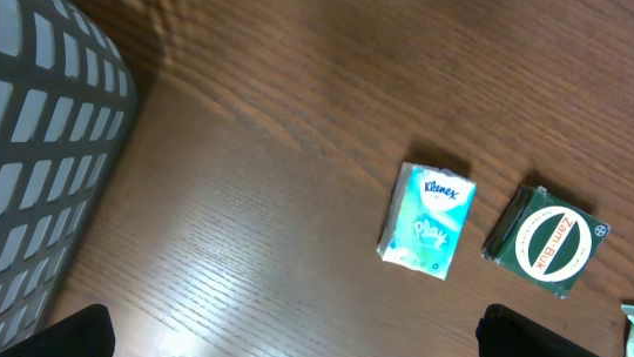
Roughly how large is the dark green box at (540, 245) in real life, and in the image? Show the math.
True size ~ 6.2 cm
Edge pixels: (523, 276), (566, 202)
Size in the image = sqrt((566 - 523)**2 + (276 - 202)**2) = 86 px
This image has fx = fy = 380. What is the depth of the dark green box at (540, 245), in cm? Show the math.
Depth = focal length * true size / size in the image = 380 * 6.2 / 86 = 27.4 cm
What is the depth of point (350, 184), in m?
0.31
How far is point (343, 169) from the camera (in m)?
0.30
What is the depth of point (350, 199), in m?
0.31
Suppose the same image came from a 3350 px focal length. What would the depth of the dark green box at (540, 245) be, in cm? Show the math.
Depth = focal length * true size / size in the image = 3350 * 6.2 / 86 = 241.5 cm
